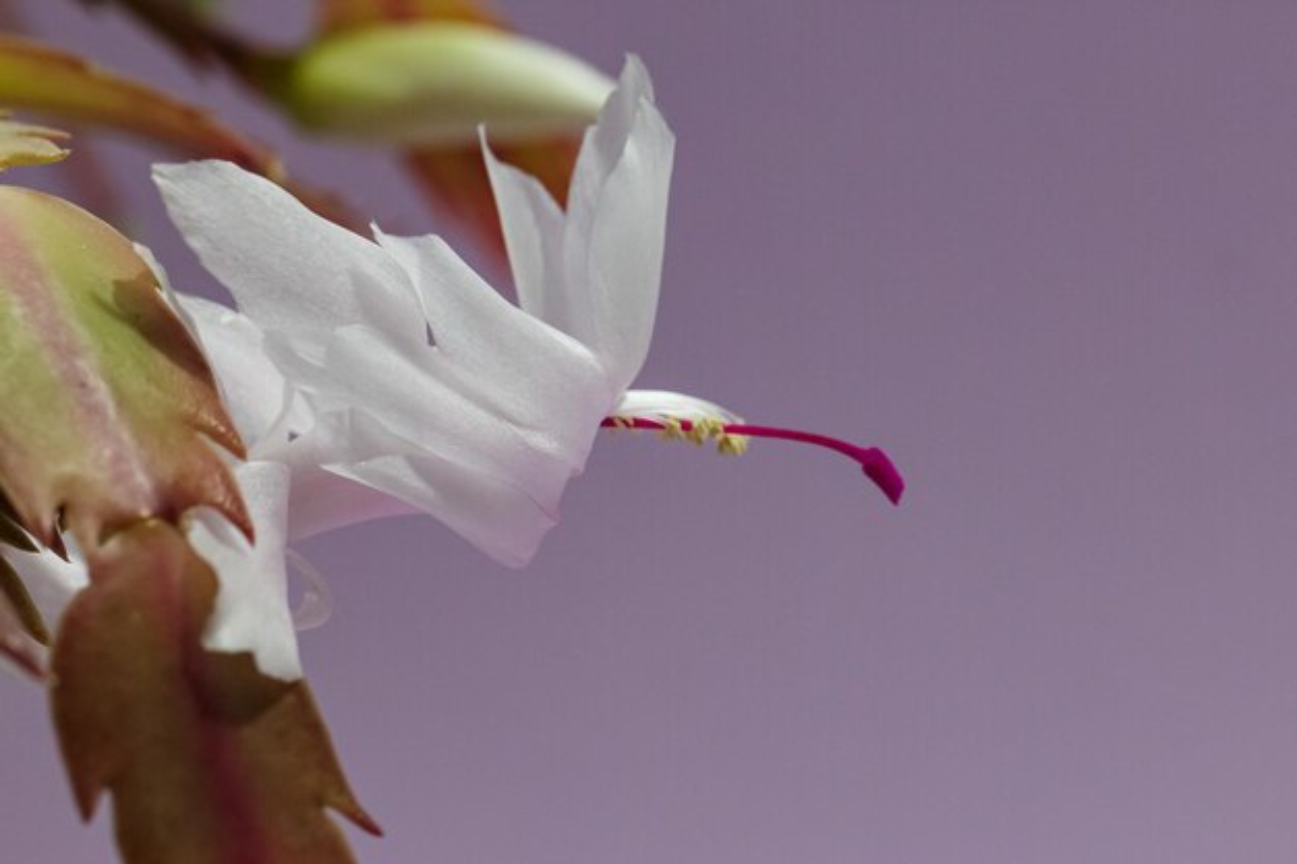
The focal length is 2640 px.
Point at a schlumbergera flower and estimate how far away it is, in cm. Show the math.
Position in the image: (436, 357)
Edge pixels: (237, 425), (659, 276)
Apparent span = sqrt((659 - 237)**2 + (425 - 276)**2) = 448 px
Physical span ~ 3.0 cm
Depth = focal length * physical span / apparent span = 2640 * 3.0 / 448 = 17.7 cm
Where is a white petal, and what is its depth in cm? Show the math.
Position in the image: (612, 233)
Edge pixels: (612, 386), (632, 59)
Apparent span = sqrt((632 - 612)**2 + (386 - 59)**2) = 328 px
Physical span ~ 2.3 cm
Depth = focal length * physical span / apparent span = 2640 * 2.3 / 328 = 18.5 cm
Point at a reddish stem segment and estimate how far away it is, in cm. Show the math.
Position in the image: (846, 448)
Edge pixels: (606, 417), (900, 473)
Apparent span = sqrt((900 - 606)**2 + (473 - 417)**2) = 299 px
Physical span ~ 2.2 cm
Depth = focal length * physical span / apparent span = 2640 * 2.2 / 299 = 19.4 cm
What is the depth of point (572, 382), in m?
0.18
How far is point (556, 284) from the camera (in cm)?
19.0
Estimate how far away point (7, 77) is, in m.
0.25
